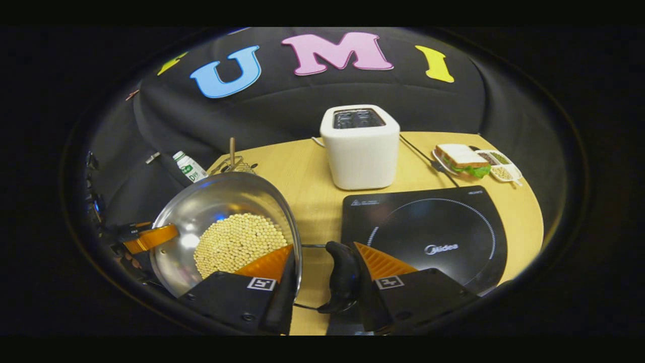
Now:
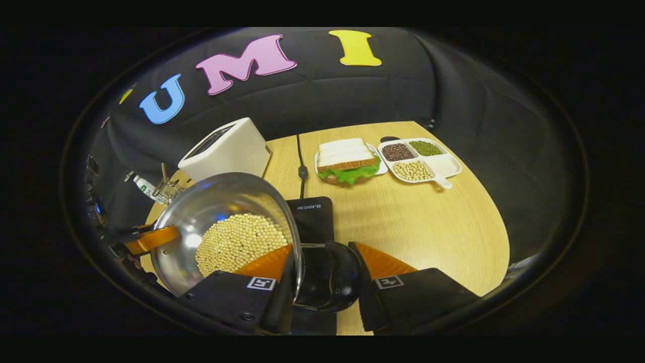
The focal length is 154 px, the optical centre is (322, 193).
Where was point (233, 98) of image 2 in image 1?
[322, 83]
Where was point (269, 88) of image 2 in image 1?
[363, 82]
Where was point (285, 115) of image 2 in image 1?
hidden
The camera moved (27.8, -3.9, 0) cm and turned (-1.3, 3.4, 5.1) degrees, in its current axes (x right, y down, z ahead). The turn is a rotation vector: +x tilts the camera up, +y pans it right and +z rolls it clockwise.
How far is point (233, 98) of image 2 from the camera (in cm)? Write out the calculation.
In image 1: (322, 83)
Lens distortion: too large to triangulate
Estimated depth ≈ 38.0 cm
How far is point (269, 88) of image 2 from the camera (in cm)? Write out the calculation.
In image 1: (363, 82)
Lens distortion: too large to triangulate
Estimated depth ≈ 38.3 cm
